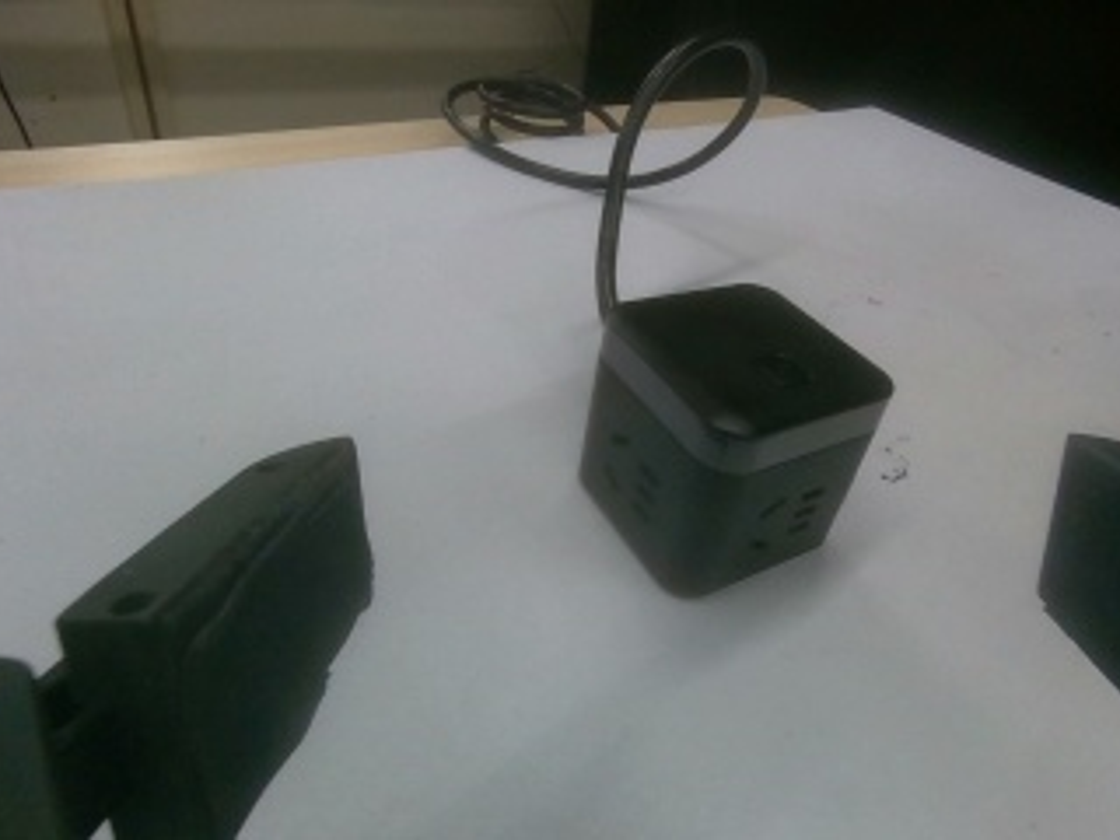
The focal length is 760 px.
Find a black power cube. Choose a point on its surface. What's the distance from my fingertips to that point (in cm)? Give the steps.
Where the fingertips would meet: at (695, 471), depth ~ 11.4 cm
Black power cube: at (740, 400), depth ~ 17.4 cm
Forward = object depth - fingertip depth = 17.4 - 11.4 = 6.0 cm
Right of the fingertips ~ 1.5 cm
Down from the fingertips ~ -1.2 cm
Straight-line distance = sqrt(forward**2 + right**2 + down**2) = sqrt(6.0**2 + 1.5**2 + (-1.2)**2) = 6.3 cm
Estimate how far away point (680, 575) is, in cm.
19.6
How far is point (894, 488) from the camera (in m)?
0.253
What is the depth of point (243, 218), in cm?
31.7
